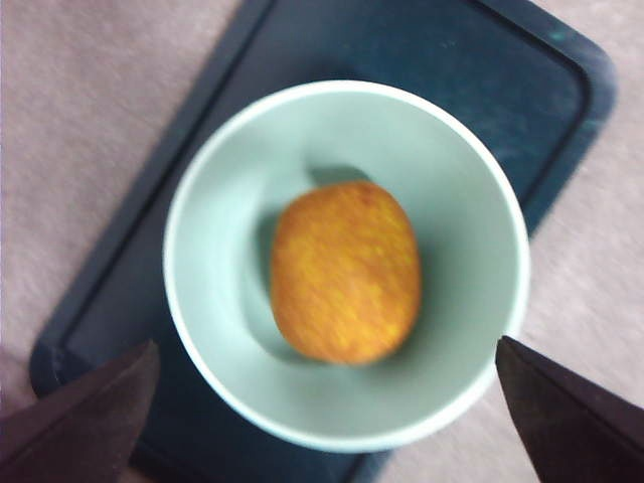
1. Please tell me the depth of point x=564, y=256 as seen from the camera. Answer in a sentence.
The depth is 212 mm.
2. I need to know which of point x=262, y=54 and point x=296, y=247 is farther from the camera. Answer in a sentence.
Point x=262, y=54 is more distant.
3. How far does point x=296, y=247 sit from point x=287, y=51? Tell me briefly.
roughly 102 mm
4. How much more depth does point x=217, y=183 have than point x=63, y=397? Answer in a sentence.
It's 85 mm deeper.
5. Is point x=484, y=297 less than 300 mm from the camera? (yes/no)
Yes
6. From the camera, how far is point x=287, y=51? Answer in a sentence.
The camera is 215 mm from point x=287, y=51.
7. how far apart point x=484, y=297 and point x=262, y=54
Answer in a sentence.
They're about 147 mm apart.
